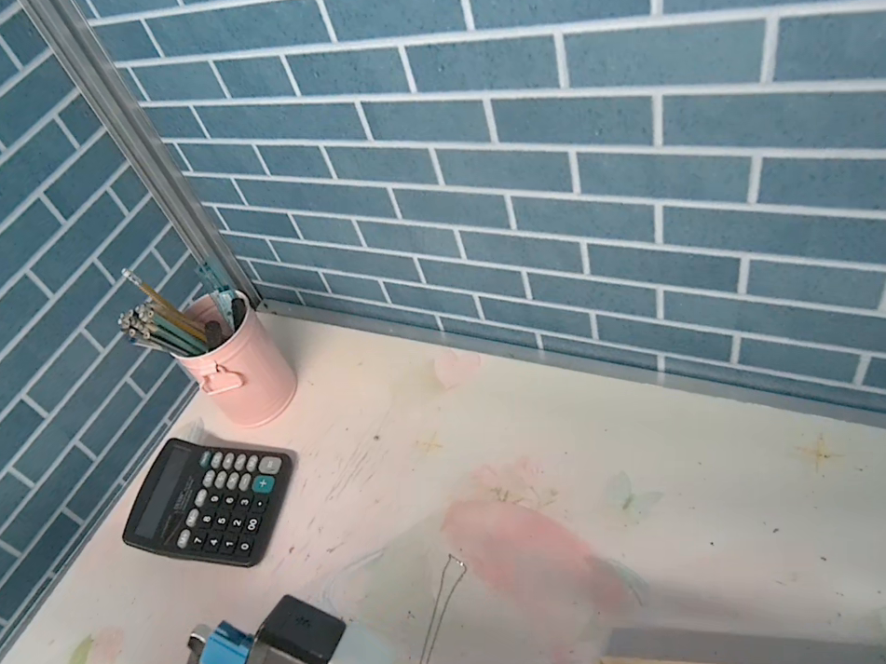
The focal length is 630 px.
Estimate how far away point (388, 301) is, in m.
0.747
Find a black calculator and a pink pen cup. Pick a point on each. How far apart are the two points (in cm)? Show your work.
Black calculator: at (206, 507), depth ≈ 64.2 cm
Pink pen cup: at (243, 374), depth ≈ 66.0 cm
Difference across the image ≈ 13.1 cm
Depth difference = 66.0 - 64.2 = 1.8 cm
Distance = sqrt(difference across the image^2 + depth difference^2) = sqrt(13.1^2 + 1.8^2) = 13.2 cm
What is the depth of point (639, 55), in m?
0.402
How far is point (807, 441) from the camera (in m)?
0.519
